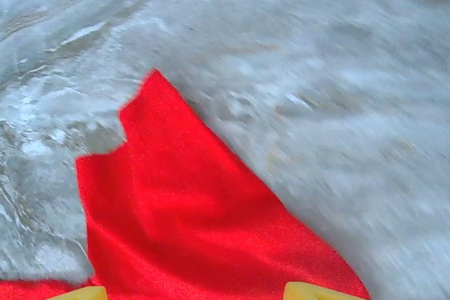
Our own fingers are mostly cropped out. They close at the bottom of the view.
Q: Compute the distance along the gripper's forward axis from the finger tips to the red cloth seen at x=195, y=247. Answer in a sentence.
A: The red cloth seen at x=195, y=247 lies ahead of the gripper tips, along the gripper axis, by 110 millimetres.
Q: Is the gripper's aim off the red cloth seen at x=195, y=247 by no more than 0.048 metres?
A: No
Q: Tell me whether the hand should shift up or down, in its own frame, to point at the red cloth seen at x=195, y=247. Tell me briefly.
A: The gripper should go down.
